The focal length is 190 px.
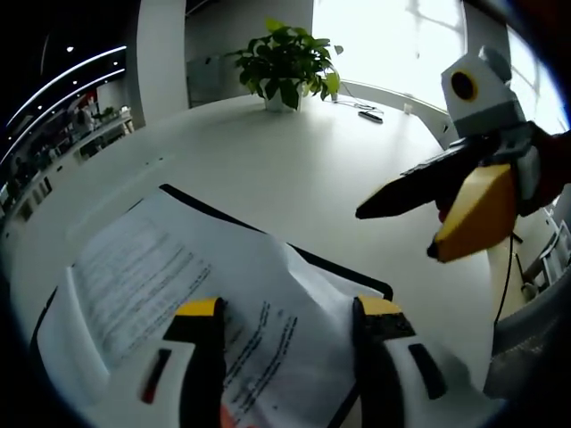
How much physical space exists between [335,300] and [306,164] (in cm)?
22.1

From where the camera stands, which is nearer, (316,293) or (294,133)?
(316,293)

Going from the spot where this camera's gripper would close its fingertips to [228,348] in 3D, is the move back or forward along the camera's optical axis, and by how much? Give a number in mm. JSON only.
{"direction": "back", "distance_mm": 23}

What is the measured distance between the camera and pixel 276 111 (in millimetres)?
586

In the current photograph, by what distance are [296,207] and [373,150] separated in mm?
264

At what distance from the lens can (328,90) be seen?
1.906 ft

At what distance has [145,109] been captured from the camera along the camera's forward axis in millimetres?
1611

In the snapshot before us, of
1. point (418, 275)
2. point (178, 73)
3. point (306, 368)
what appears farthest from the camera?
point (178, 73)

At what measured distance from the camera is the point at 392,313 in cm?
7.9

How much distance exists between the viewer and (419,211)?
21.4cm

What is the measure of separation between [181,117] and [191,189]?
0.66 metres

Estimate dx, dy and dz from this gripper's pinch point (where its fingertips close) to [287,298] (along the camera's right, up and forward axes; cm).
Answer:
(-0.4, 0.1, 0.4)

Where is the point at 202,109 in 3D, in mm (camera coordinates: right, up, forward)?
(-413, 507, 743)

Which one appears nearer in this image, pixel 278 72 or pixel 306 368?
pixel 306 368

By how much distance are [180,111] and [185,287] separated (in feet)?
9.60

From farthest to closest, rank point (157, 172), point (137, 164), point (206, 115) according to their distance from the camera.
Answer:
1. point (206, 115)
2. point (137, 164)
3. point (157, 172)

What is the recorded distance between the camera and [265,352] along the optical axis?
92 mm

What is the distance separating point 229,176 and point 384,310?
245mm

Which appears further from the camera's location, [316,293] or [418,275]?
[418,275]

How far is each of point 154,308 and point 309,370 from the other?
0.393ft

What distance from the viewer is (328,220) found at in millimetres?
197

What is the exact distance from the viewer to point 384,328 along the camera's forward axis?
68mm

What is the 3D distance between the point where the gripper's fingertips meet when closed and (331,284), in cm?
3.3

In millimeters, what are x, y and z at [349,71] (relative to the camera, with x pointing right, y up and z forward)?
(688, 1600, 1590)

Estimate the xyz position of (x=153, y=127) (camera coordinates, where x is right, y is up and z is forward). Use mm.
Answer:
(-551, 353, 567)

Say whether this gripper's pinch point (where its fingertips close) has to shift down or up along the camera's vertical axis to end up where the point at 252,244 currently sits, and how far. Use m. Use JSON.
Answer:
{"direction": "up", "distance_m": 0.032}

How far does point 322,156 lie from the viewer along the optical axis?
31.4 centimetres
